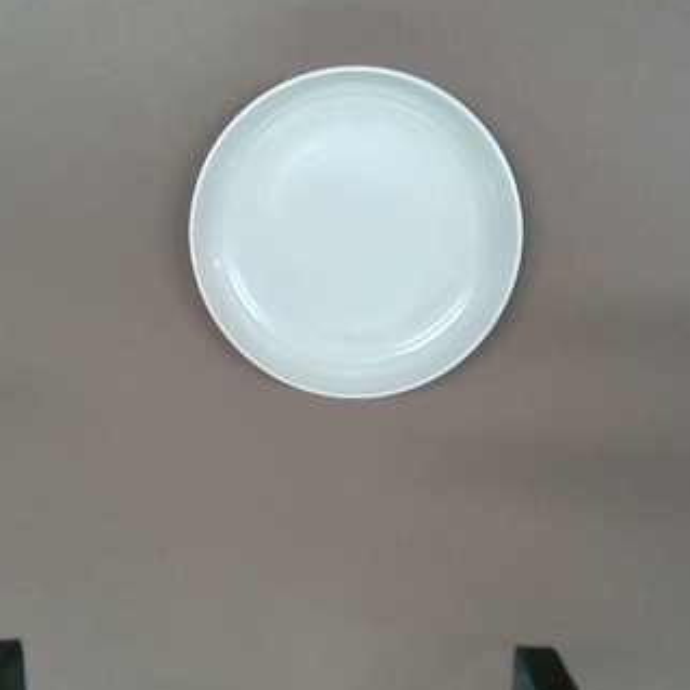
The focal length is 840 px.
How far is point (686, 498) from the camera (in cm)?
56.7
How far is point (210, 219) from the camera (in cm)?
50.9
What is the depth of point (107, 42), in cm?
49.8
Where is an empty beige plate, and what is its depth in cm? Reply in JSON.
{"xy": [355, 228], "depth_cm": 51.9}
